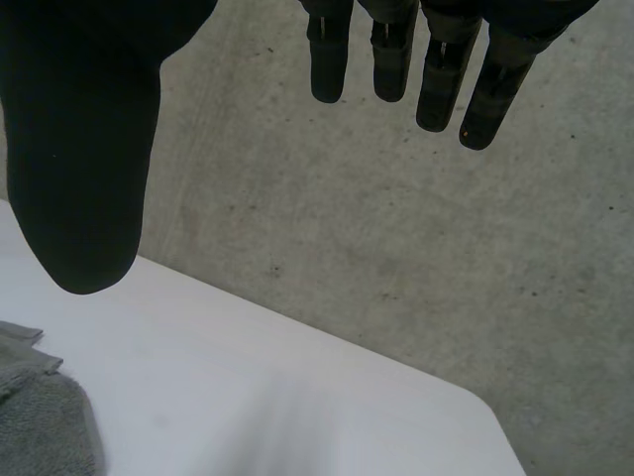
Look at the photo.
**Quick one: depth of point (221, 254)? Round it.**
72 centimetres

**I need the actual distance from point (452, 333) to point (216, 114), not the on-screen one. Round it.**
56 centimetres

**How far off is point (452, 333) from whoever took this picture? Round it.**
69 centimetres

**What is the distance between the camera and point (404, 221)? Round it.**
66 centimetres

